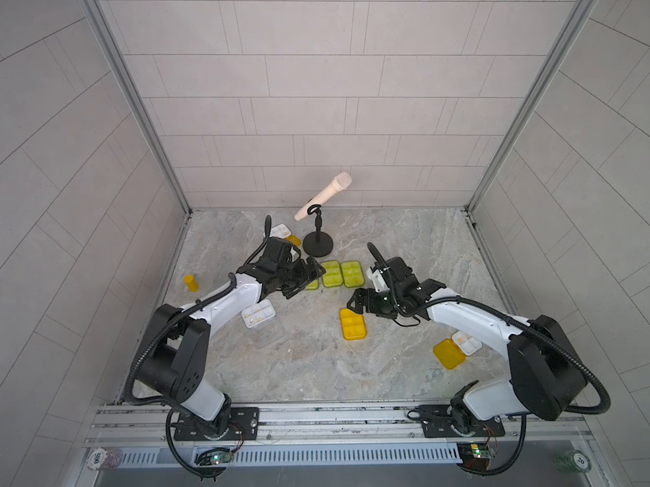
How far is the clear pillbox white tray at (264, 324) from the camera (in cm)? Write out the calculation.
Edges: (250, 330), (277, 317)
True size ≈ 8.7 cm
Apparent size = sqrt((277 - 250)^2 + (330 - 317)^2) = 30 px
Focal length ≈ 300 px
Distance from the camera = focal length * true size / apparent size = 300 * 8.7 / 30 = 87.0 cm
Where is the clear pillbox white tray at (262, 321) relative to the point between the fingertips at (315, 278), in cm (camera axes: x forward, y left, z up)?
1.7, 15.8, -13.1
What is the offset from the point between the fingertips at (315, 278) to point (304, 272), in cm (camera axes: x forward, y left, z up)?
-9.8, 2.8, 3.1
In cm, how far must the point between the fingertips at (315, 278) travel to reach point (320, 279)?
12.4
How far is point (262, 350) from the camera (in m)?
0.860
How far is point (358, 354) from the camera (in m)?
0.855
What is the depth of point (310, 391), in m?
0.793
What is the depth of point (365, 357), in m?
0.851
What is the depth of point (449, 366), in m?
0.834
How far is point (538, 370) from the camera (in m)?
0.423
